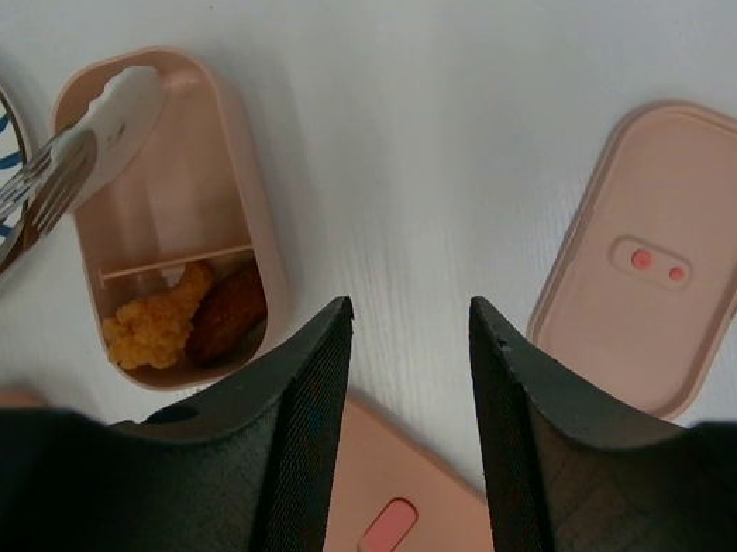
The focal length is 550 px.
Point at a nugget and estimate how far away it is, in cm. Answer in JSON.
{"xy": [230, 311], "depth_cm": 32.1}
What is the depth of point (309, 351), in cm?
10.2
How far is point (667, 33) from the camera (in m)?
0.316
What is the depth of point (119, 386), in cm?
35.2
